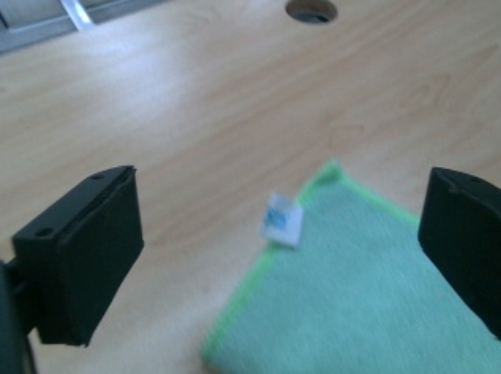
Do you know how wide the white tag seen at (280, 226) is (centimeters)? ~2.0 cm.
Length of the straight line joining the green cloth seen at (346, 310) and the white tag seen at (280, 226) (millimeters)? ~55 mm.
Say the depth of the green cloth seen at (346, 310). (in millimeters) ~167 mm.
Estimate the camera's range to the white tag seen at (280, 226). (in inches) ~7.5 in.
